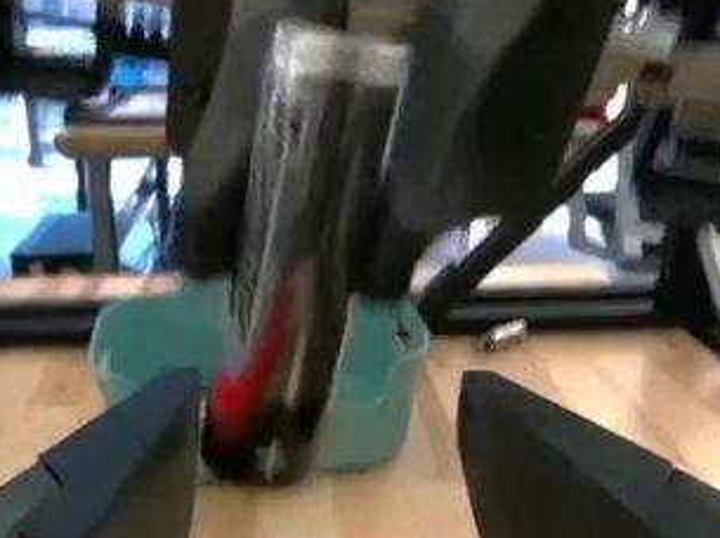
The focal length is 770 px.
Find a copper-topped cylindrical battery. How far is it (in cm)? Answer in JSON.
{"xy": [336, 69], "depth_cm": 6.6}
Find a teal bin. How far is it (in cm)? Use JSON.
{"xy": [156, 333], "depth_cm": 55.4}
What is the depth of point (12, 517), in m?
0.064
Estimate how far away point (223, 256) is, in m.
0.076
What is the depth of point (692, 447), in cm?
48.6
